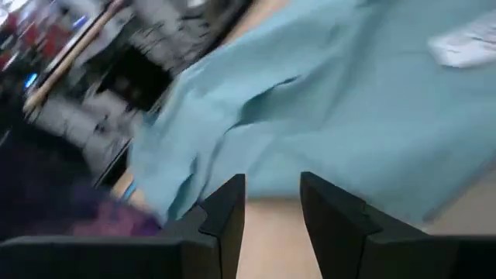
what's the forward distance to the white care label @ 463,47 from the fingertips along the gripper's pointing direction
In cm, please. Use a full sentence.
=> In the gripper's forward direction, the gap from the tips to the white care label @ 463,47 measures 10.2 centimeters.
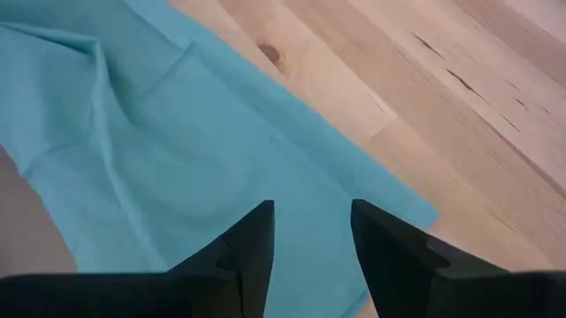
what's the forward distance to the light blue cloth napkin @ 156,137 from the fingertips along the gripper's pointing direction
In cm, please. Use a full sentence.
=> In the gripper's forward direction, the gap from the tips to the light blue cloth napkin @ 156,137 measures 12.3 centimeters.
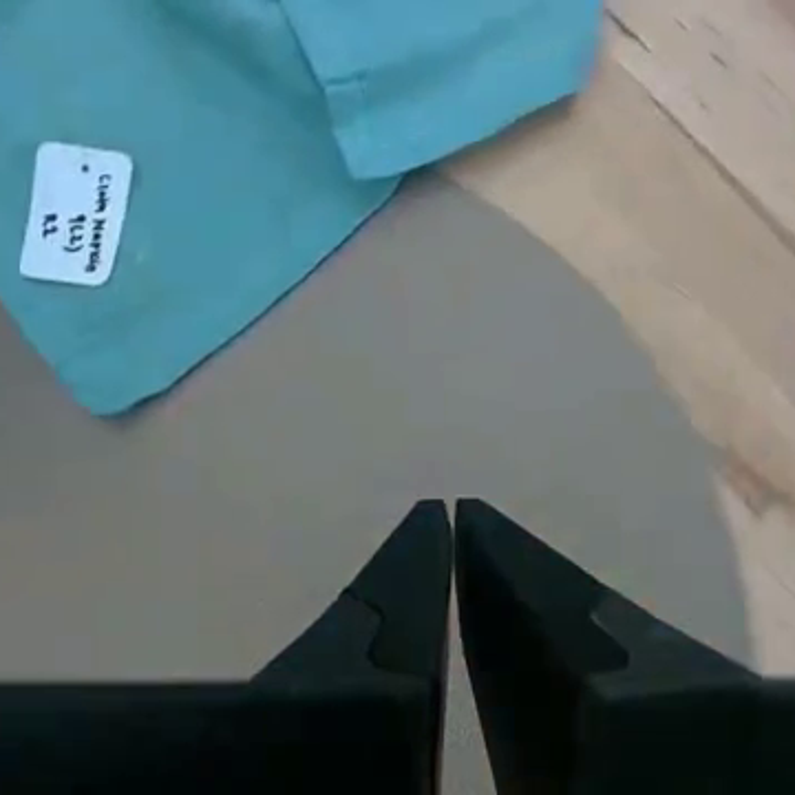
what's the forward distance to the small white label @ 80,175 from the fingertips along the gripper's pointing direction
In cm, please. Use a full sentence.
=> In the gripper's forward direction, the gap from the tips to the small white label @ 80,175 measures 18.0 centimeters.
